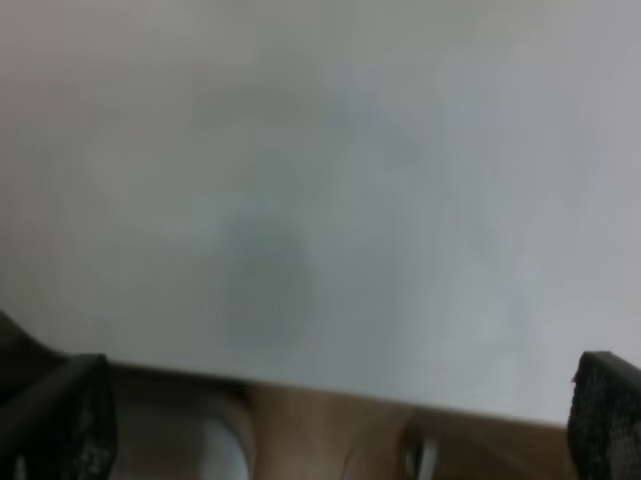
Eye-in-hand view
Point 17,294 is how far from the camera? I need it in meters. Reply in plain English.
The range from the camera to point 17,294 is 0.290 m.
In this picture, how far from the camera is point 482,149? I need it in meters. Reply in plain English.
From the lens, point 482,149 is about 0.293 m away.
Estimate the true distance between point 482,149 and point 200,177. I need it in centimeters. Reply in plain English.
The distance from point 482,149 to point 200,177 is 13.5 cm.
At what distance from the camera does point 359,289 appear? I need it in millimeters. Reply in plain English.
Point 359,289 is at a depth of 292 mm.
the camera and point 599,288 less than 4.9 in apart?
nope
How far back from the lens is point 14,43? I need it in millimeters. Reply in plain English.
The camera sees point 14,43 at a depth of 289 mm.
